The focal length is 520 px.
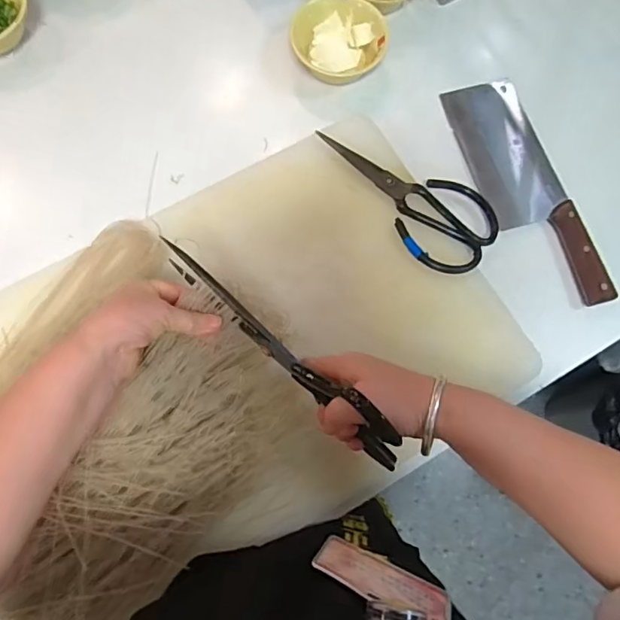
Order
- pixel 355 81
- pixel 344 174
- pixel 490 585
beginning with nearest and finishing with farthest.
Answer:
pixel 344 174 < pixel 355 81 < pixel 490 585

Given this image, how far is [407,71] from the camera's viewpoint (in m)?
0.645

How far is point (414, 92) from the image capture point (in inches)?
25.07

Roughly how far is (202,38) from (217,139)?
145 millimetres

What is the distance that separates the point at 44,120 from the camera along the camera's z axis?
59.9cm

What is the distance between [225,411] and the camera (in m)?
0.472

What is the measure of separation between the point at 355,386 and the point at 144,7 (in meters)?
0.570

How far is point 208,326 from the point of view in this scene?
44.8cm

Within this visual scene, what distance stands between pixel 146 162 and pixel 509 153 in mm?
415

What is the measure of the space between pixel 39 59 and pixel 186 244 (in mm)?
327

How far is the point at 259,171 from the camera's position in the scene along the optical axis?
565mm

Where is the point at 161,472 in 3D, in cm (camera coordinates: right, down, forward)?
(-12.9, 14.1, 44.9)

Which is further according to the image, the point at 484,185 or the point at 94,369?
the point at 484,185

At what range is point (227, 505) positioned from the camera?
0.465 metres

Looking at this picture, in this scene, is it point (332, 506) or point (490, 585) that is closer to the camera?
point (332, 506)

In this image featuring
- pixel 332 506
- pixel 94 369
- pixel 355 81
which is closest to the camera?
pixel 94 369

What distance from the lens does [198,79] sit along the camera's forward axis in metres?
0.620

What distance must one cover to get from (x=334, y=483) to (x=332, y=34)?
507 mm

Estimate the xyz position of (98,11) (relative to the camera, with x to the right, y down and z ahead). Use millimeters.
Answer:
(-265, -374, 651)

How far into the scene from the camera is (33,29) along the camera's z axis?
63.4cm

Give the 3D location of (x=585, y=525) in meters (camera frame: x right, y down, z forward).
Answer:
(0.171, 0.133, 0.321)

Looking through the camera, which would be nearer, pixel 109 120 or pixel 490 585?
pixel 109 120

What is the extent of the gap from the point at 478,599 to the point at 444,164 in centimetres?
117.2
